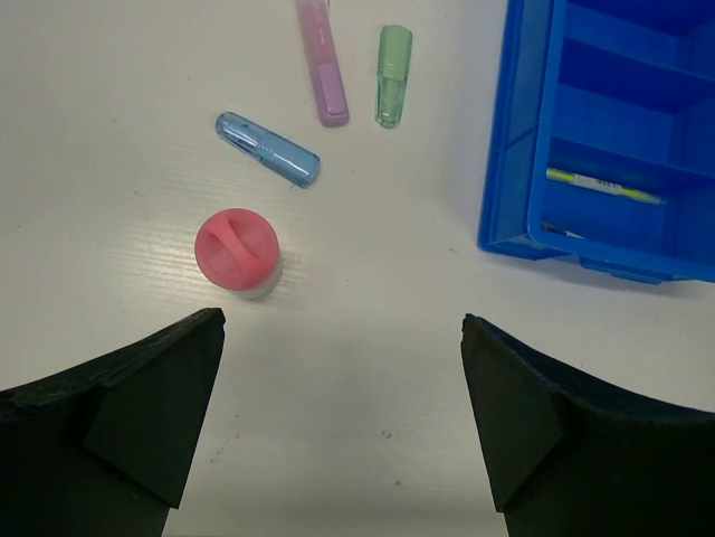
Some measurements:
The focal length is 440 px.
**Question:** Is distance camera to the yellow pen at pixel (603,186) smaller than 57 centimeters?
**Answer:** Yes.

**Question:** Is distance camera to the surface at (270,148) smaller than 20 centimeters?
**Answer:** No.

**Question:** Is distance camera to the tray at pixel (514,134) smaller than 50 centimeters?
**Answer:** Yes.

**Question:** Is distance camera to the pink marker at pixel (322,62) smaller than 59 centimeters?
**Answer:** Yes.

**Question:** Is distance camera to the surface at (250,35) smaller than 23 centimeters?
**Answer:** No.

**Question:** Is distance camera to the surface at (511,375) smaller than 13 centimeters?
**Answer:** Yes.

